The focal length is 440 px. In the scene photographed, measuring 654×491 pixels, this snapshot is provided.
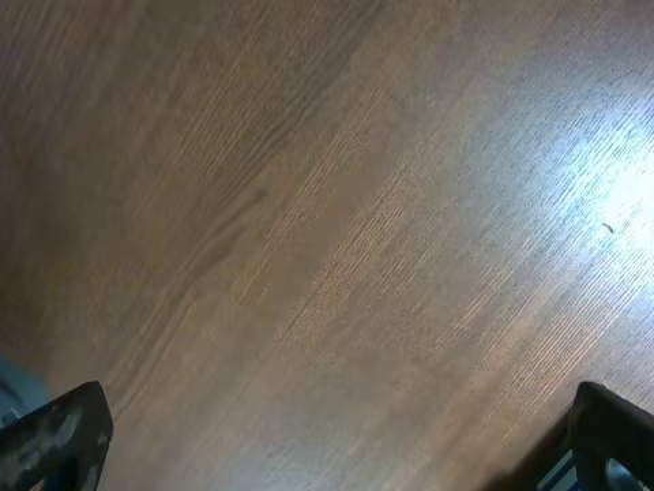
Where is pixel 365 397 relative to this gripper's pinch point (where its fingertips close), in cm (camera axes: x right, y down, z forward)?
(2.9, 9.2, 27.4)

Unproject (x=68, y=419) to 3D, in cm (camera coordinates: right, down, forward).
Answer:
(-4.6, 3.1, 8.0)

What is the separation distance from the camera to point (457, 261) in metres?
0.34

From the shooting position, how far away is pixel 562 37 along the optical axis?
0.972ft

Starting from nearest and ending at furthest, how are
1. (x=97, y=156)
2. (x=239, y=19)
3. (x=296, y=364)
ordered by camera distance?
(x=239, y=19) < (x=97, y=156) < (x=296, y=364)

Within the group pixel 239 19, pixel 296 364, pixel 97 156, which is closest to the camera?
pixel 239 19

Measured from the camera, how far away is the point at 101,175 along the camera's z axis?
332 millimetres

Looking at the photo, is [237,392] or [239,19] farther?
[237,392]

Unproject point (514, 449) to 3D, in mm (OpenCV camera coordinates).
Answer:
(163, 177, 375)

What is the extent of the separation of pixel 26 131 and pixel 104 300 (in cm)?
13.6

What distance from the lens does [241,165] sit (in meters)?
0.33

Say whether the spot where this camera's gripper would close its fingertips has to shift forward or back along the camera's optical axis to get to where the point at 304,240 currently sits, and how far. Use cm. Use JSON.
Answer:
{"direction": "forward", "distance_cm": 24.3}

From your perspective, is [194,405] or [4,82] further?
[194,405]

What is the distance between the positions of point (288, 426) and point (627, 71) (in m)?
0.38

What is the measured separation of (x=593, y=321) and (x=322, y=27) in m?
0.30

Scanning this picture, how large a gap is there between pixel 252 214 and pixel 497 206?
0.18 metres

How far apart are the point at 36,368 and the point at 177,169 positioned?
0.689 ft

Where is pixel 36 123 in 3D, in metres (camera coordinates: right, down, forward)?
(-0.210, -0.088, 0.325)

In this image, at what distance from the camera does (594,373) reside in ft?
1.17

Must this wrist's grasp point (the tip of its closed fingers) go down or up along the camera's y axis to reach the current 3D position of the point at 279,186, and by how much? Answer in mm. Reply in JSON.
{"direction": "up", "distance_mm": 78}

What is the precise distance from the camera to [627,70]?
29.9 centimetres

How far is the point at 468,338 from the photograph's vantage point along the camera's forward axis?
0.35 meters

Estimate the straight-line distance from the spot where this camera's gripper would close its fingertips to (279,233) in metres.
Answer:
0.25

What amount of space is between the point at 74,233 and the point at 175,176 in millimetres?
92

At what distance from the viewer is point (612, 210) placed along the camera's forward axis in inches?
12.70

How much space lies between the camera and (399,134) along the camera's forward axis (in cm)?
31.6
